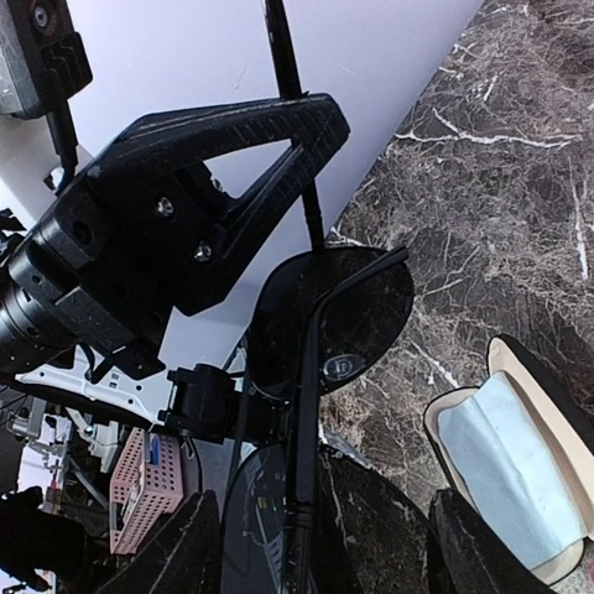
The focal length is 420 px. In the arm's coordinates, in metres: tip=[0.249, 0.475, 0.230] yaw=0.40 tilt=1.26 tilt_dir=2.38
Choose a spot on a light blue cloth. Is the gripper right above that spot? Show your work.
Light blue cloth: pixel (500, 454)
Where the gripper would land: (590, 508)
Gap right in the image ≈ -0.057 m
Gap up in the image ≈ 0.052 m
Image right, in the arm's axes = (cos(yaw), sin(yaw)) = (cos(0.40), sin(0.40)) = (0.921, 0.389)
Image up, in the arm's axes = (-sin(yaw), cos(yaw)) = (-0.389, 0.921)
Move = gap right × image right + gap up × image up = -0.057 × (0.921, 0.389) + 0.052 × (-0.389, 0.921) = (-0.073, 0.026) m
Target = tip + move = (0.249, 0.475) + (-0.073, 0.026) = (0.176, 0.501) m
Length of the move = √((-0.073)² + 0.026²) = 0.077 m
Lined up (within 0.02 m)? 0.077 ≥ 0.02, so no
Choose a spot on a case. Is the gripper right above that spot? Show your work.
Case: pixel (588, 467)
Where the gripper would land: (590, 508)
Gap right in the image ≈ 0.013 m
Gap up in the image ≈ 0.021 m
Image right, in the arm's axes = (cos(yaw), sin(yaw)) = (cos(0.40), sin(0.40)) = (0.921, 0.389)
Image up, in the arm's axes = (-sin(yaw), cos(yaw)) = (-0.389, 0.921)
Move = gap right × image right + gap up × image up = 0.013 × (0.921, 0.389) + 0.021 × (-0.389, 0.921) = (0.004, 0.024) m
Target = tip + move = (0.249, 0.475) + (0.004, 0.024) = (0.253, 0.499) m
Length of the move = √(0.004² + 0.024²) = 0.024 m
Lined up (within 0.02 m)? 0.024 ≥ 0.02, so no
